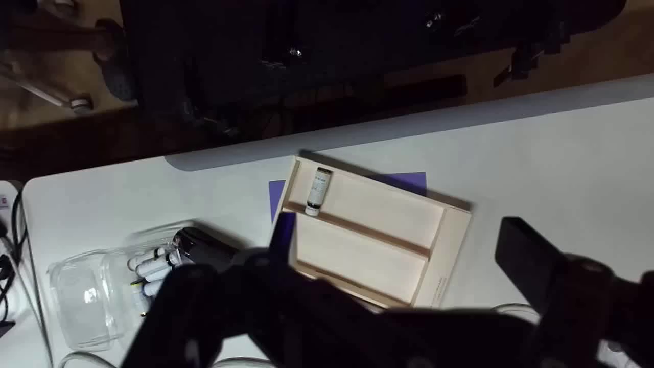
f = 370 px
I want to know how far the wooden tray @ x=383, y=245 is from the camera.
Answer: The distance between the lens and the wooden tray @ x=383, y=245 is 60.2 cm.
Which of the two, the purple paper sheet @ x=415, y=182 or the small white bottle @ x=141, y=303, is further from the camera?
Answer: When the purple paper sheet @ x=415, y=182 and the small white bottle @ x=141, y=303 are compared by camera distance, the farther is the small white bottle.
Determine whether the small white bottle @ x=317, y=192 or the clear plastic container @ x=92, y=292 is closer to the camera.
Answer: Of the small white bottle @ x=317, y=192 and the clear plastic container @ x=92, y=292, the one in front from the camera's view is the small white bottle.
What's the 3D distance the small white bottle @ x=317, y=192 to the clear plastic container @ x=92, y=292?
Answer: The Euclidean distance from the small white bottle @ x=317, y=192 to the clear plastic container @ x=92, y=292 measures 47.6 cm.
